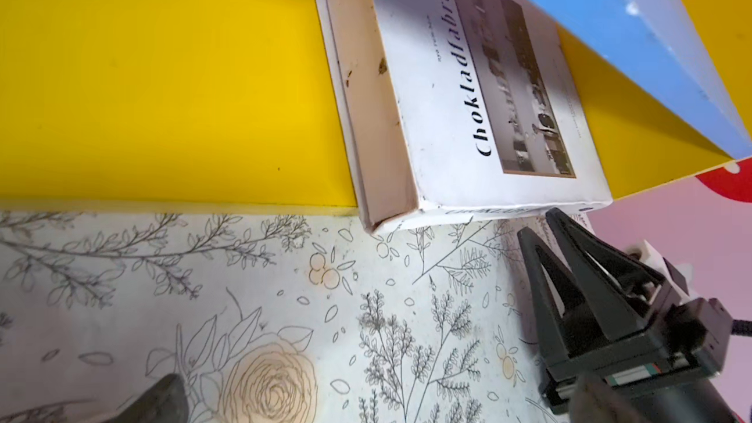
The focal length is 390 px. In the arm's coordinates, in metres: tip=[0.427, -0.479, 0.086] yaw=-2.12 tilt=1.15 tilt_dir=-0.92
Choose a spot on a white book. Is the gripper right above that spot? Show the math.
White book: at (473, 78)
Where the gripper would land: (253, 410)
Gap right in the picture ≈ 0.081 m
Gap up in the picture ≈ 0.156 m
Picture right, in the arm's axes = (cos(yaw), sin(yaw)) = (cos(-2.12), sin(-2.12)) = (-0.522, -0.853)
Picture up, in the arm's axes = (-sin(yaw), cos(yaw)) = (0.853, -0.522)
Move = gap right × picture right + gap up × picture up = 0.081 × (-0.522, -0.853) + 0.156 × (0.853, -0.522) = (0.091, -0.151) m
Goal = tip + move = (0.427, -0.479) + (0.091, -0.151) = (0.518, -0.630) m
Length of the move = √(0.091² + (-0.151)²) = 0.176 m
Lined up (within 0.02 m)? 0.176 ≥ 0.02, so no
